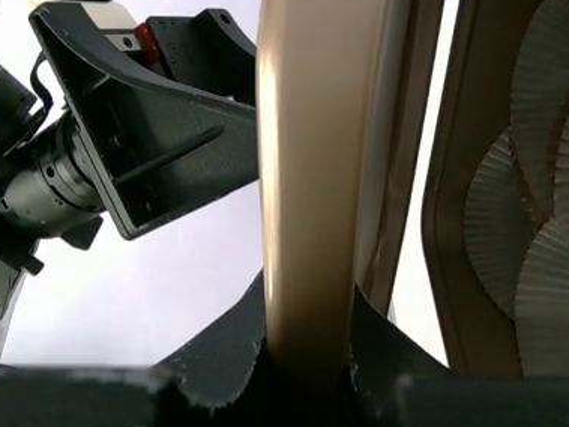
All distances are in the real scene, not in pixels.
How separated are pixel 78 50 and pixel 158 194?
6.5 centimetres

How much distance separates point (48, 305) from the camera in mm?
870

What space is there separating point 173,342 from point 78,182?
0.636 meters

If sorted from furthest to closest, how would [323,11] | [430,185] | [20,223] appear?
[20,223], [430,185], [323,11]

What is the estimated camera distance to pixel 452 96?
24.4cm

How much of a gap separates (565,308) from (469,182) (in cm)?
7.6

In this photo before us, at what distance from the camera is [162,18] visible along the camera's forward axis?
31.0cm

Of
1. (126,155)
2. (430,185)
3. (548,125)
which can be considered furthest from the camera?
(430,185)

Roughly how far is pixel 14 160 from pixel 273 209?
0.292m

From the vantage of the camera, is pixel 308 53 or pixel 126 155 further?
pixel 126 155

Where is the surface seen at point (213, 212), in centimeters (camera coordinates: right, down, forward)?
(-9.2, -0.2, 78.5)

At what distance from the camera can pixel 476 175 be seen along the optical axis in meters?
0.268

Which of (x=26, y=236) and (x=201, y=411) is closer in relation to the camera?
(x=201, y=411)

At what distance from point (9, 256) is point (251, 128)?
0.197 metres

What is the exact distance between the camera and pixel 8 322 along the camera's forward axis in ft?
1.310

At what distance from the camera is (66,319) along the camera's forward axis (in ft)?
2.891

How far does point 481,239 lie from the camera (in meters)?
0.270

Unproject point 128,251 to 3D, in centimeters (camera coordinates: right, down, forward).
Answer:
(-21.3, 5.2, 81.9)

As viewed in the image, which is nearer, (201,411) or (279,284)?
(201,411)

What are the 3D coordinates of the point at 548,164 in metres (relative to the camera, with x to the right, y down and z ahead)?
(0.101, -0.019, 0.217)

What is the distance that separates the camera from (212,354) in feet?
0.276

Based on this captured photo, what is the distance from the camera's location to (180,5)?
24.40 inches
